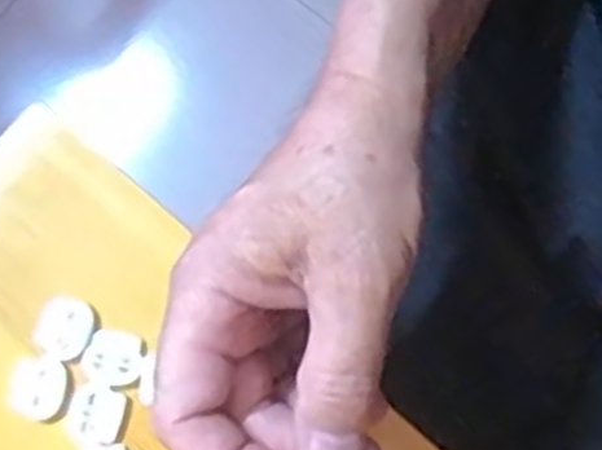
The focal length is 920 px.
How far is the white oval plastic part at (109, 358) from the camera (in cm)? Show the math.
Opposite edges: (87, 347), (142, 369)
Real span ≈ 2.3 cm
Apparent span = sqrt((142 - 87)^2 + (369 - 347)^2) = 59 px
Depth = focal length * real span / apparent span = 920 * 2.3 / 59 = 35.9 cm
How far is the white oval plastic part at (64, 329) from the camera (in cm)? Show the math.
Opposite edges: (77, 298), (52, 357)
Real span ≈ 2.4 cm
Apparent span = sqrt((77 - 52)^2 + (357 - 298)^2) = 64 px
Depth = focal length * real span / apparent span = 920 * 2.4 / 64 = 34.5 cm
